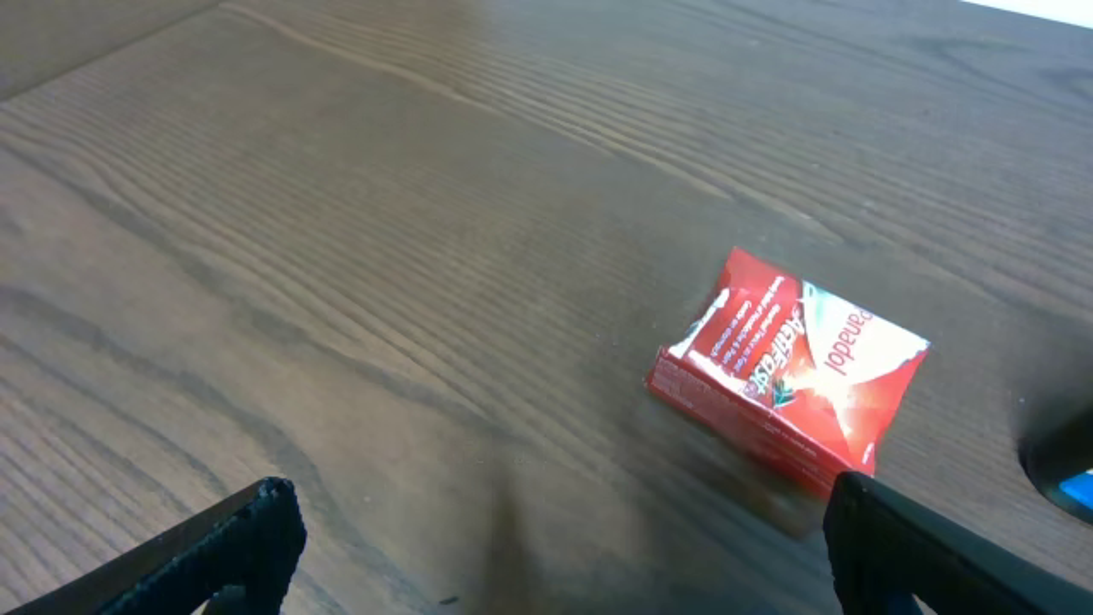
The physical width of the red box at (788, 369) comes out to 7.5 cm.
